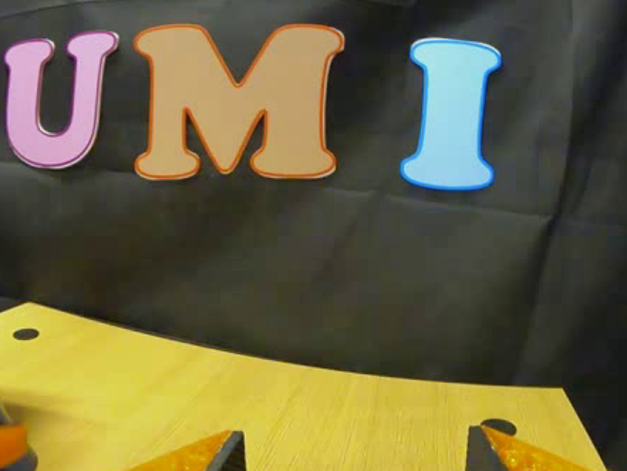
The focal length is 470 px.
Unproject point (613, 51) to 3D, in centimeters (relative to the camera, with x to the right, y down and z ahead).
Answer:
(50.8, -37.5, 63.6)

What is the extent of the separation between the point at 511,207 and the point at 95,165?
754 mm

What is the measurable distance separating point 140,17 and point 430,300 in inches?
31.59

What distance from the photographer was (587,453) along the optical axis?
44.8 cm

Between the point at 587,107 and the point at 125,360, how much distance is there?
2.936ft

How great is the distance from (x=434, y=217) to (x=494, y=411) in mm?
357

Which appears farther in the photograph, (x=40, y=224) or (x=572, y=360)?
(x=40, y=224)

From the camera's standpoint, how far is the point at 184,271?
0.831 meters

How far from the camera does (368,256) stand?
2.519 feet

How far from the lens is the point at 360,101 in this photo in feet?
2.395

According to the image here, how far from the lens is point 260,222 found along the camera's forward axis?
2.593 feet

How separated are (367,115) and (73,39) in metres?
0.632

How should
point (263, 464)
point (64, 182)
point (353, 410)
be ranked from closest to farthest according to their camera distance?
point (263, 464)
point (353, 410)
point (64, 182)

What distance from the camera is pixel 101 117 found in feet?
2.660

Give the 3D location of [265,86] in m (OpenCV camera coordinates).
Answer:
(-0.082, -0.284, 0.748)

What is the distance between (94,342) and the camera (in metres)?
0.749

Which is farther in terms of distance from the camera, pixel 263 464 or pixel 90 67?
pixel 90 67

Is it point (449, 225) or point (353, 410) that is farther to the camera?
point (449, 225)

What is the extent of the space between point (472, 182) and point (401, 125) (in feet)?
0.506

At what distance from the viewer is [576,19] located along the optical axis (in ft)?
2.119

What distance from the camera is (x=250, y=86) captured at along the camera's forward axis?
0.752 metres

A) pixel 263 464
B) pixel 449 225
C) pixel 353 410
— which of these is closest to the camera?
pixel 263 464

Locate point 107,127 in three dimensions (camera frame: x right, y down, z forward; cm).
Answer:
(-39.1, -23.8, 81.2)
